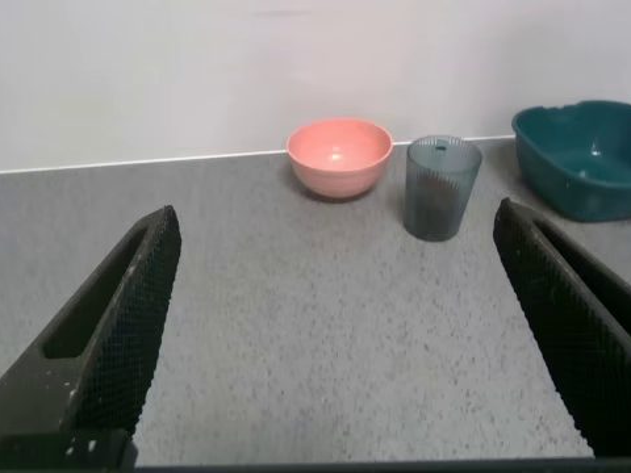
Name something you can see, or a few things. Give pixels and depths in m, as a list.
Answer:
- cup (441, 187): 0.483 m

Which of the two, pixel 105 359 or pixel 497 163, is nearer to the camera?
pixel 105 359

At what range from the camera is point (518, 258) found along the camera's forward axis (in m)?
0.109

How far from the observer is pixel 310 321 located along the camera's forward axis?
44.8cm

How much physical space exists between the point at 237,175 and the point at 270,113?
112 mm

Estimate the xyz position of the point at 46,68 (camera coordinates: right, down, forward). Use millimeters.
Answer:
(-392, -244, 602)

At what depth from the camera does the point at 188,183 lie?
658mm

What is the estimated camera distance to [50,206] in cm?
61.7

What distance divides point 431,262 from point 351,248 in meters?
0.098

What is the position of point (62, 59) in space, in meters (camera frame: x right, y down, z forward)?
(-0.365, -0.255, 0.597)

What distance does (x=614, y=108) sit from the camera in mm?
632

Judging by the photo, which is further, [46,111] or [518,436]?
[46,111]

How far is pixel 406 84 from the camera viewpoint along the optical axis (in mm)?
666

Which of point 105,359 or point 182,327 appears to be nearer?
point 105,359

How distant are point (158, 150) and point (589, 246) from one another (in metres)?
0.636

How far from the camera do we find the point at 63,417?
0.205 feet

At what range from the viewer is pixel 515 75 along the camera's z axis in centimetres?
66.9

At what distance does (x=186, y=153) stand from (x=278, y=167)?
15.8cm
